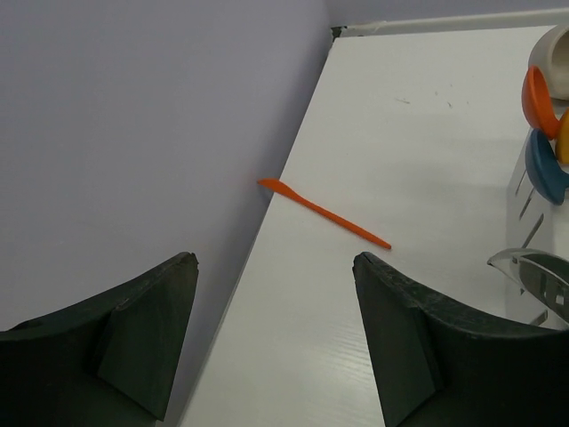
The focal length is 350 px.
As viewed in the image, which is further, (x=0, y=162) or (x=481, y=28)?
(x=481, y=28)

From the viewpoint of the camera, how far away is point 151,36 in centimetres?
27.4

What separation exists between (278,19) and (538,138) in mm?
365

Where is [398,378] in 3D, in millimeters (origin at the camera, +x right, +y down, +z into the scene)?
(30, 43, 94)

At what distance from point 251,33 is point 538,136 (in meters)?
0.323

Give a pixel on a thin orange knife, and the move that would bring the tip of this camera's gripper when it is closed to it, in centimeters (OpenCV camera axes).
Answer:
(324, 213), offset (4.9, -2.1, 24.3)

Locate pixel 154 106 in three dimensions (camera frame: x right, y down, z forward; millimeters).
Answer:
(-111, -93, 288)

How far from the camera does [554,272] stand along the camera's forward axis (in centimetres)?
15.1

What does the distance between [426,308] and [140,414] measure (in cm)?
8.3

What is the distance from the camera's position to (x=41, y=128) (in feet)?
0.699

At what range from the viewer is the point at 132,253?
0.954 ft

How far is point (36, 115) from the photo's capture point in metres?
0.209

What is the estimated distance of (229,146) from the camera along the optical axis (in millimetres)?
389

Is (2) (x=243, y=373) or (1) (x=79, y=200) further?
(2) (x=243, y=373)

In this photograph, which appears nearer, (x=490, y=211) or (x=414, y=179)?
(x=490, y=211)

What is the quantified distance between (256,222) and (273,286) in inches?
4.01

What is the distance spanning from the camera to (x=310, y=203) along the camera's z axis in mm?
405

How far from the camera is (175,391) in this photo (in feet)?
1.178
